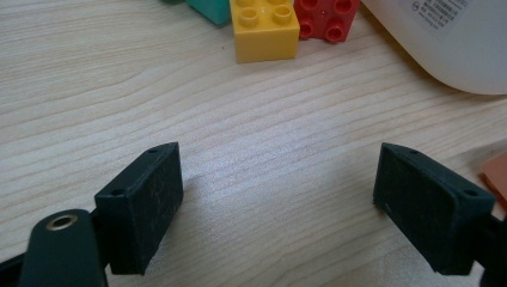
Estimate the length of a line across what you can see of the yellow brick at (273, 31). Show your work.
Real span ≈ 3.0 cm
Opposite edges: (234, 31), (298, 31)
Apparent span = 298 - 234 = 64 px
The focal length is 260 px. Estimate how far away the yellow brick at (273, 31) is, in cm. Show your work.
Depth = focal length · real span / apparent span = 260 · 3.0 / 64 = 12.2 cm
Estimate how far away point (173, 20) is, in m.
0.154
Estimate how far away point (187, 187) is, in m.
0.105
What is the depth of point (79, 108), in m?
0.123
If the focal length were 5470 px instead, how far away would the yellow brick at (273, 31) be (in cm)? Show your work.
Depth = focal length · real span / apparent span = 5470 · 3.0 / 64 = 256.4 cm
